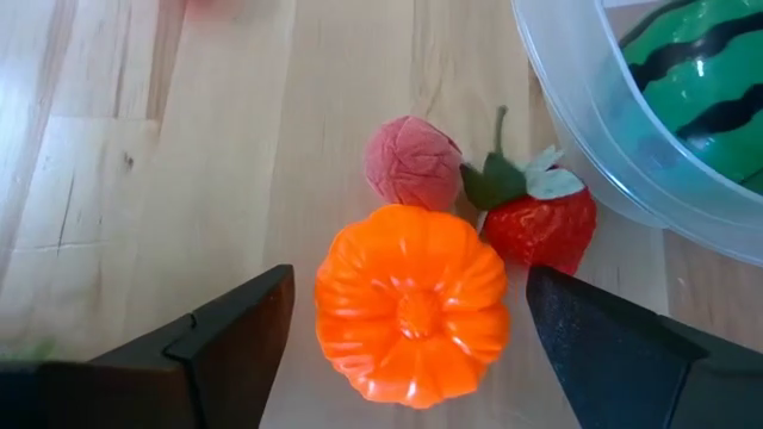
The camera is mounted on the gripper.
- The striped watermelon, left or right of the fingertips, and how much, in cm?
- right: 5.6 centimetres
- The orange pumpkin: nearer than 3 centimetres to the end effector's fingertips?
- yes
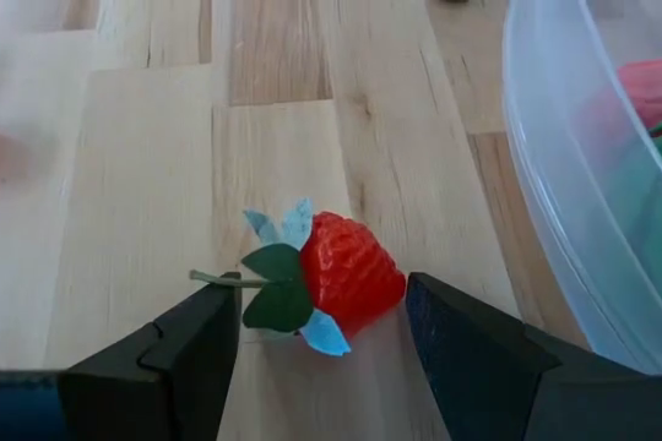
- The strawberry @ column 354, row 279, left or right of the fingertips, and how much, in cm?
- right: 0.5 centimetres
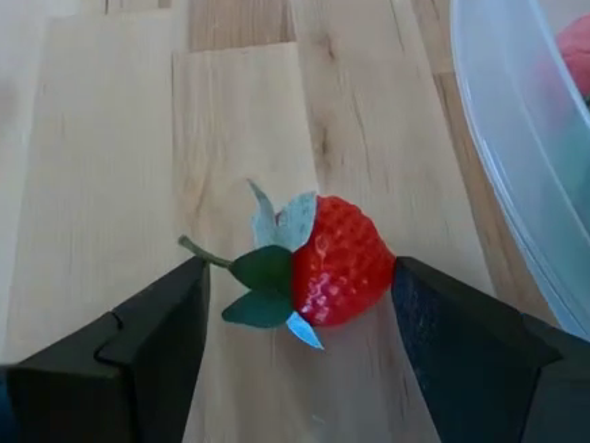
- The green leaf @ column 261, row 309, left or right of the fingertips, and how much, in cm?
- left: 1.2 centimetres
